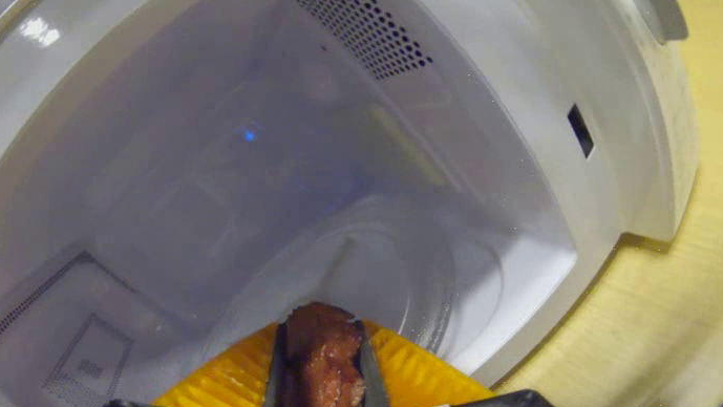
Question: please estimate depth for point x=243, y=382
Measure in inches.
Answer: about 3.4 in

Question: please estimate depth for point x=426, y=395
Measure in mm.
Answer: about 84 mm

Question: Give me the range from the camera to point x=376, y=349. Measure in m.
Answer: about 0.111 m

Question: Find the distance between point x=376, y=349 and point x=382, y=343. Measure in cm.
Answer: about 0.6 cm

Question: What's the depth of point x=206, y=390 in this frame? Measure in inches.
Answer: about 3.0 in

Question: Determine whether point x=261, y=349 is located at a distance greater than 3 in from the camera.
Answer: yes

